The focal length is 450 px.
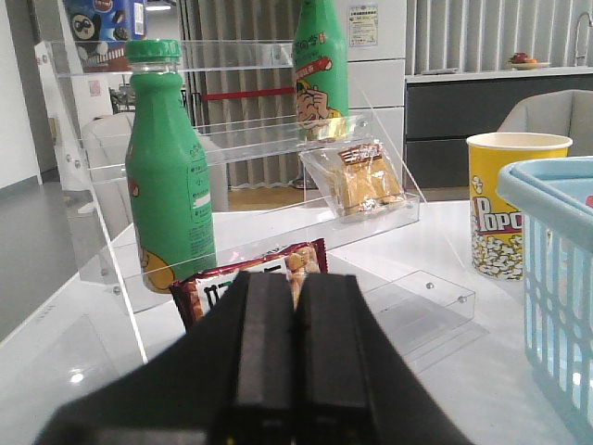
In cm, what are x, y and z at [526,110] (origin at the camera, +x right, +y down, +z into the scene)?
(80.8, -32.1, 161.3)

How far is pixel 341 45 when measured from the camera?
0.525 metres

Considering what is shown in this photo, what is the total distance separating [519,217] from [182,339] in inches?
21.82

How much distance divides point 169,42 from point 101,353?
1.086 ft

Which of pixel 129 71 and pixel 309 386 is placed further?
pixel 129 71

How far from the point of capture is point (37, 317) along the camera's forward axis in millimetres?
564

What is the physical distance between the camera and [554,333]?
0.355 meters

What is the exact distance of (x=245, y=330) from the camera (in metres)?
0.089

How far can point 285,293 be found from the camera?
0.357 ft

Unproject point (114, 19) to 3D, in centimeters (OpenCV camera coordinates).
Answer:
(-18.1, -18.0, 45.3)

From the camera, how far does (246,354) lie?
0.268ft

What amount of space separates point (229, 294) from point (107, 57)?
1.414ft

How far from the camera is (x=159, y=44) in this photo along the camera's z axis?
0.343 metres

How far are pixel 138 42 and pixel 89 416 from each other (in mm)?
330

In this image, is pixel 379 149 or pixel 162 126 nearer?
pixel 162 126

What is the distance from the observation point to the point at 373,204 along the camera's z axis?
0.509 m

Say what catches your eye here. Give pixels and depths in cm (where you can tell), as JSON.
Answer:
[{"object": "clear acrylic shelf", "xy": [233, 130]}, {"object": "bread", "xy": [363, 179], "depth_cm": 51.1}]

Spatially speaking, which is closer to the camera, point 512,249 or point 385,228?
point 385,228
